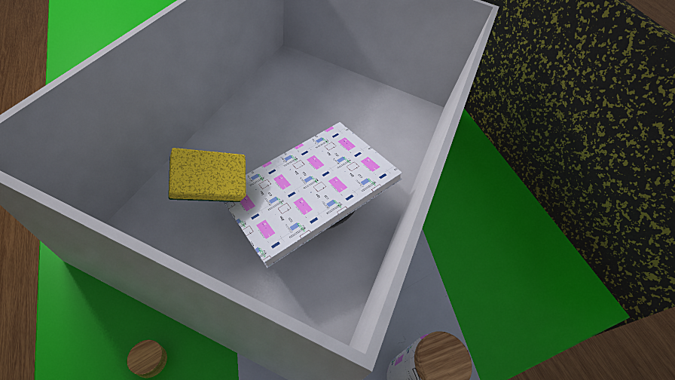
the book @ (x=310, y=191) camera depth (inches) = 20.3
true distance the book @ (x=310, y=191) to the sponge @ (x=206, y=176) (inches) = 5.4
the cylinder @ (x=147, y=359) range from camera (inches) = 16.5
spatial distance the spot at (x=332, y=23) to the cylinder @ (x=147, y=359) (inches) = 25.6
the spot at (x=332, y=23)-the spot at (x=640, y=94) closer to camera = spot at (x=640, y=94)
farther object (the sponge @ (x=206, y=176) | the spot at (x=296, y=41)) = spot at (x=296, y=41)
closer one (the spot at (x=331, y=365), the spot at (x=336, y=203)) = spot at (x=331, y=365)
